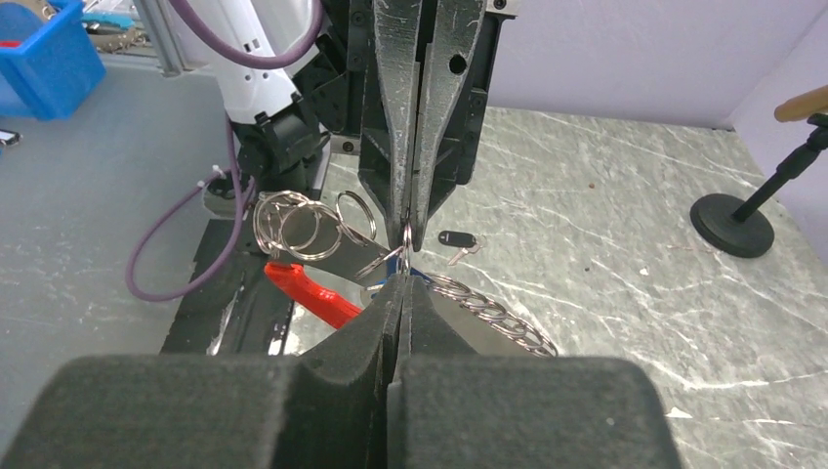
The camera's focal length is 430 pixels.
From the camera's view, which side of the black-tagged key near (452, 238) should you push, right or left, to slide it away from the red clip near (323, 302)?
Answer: left
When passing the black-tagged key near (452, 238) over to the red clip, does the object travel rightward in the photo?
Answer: no
